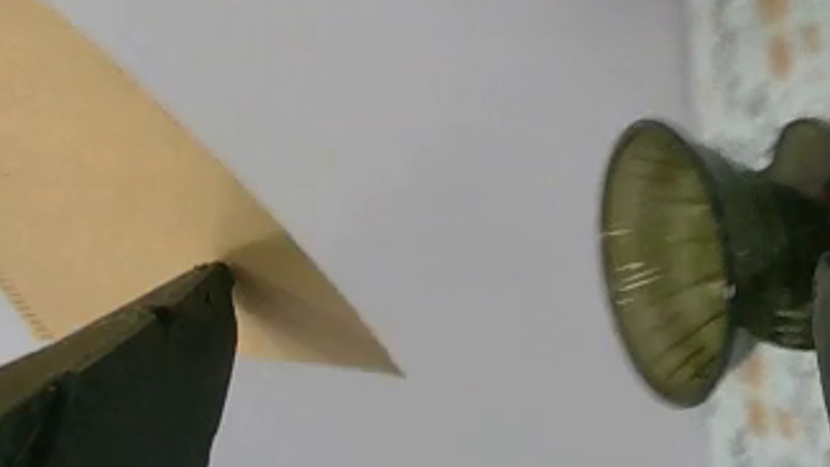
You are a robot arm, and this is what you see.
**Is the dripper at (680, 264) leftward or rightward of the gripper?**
right

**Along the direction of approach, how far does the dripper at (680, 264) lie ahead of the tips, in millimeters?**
150

